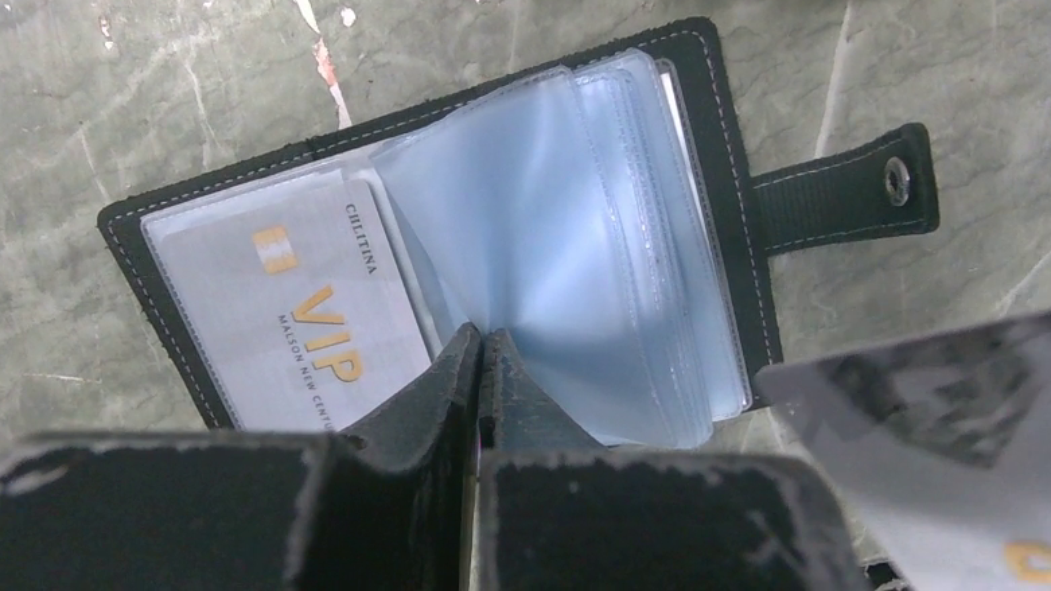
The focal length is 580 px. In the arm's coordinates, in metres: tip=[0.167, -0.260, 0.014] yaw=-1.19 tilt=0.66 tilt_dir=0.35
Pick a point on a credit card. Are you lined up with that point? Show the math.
Credit card: at (279, 264)
Going straight down, the gripper lands at: (486, 327)
Error right in the image ~ -0.053 m
Error up in the image ~ 0.018 m
Image right, in the arm's axes = (cos(yaw), sin(yaw)) = (cos(-1.19), sin(-1.19)) = (0.372, -0.928)
Image up, in the arm's axes = (-sin(yaw), cos(yaw)) = (0.928, 0.372)
Move = error right * image right + error up * image up = -0.053 * (0.372, -0.928) + 0.018 * (0.928, 0.372) = (-0.003, 0.056) m
New position = tip + move = (0.167, -0.260) + (-0.003, 0.056) = (0.164, -0.204) m
Length of the move = sqrt((-0.003)**2 + 0.056**2) = 0.056 m
Lined up (within 0.02 m)? 0.056 >= 0.02, so no
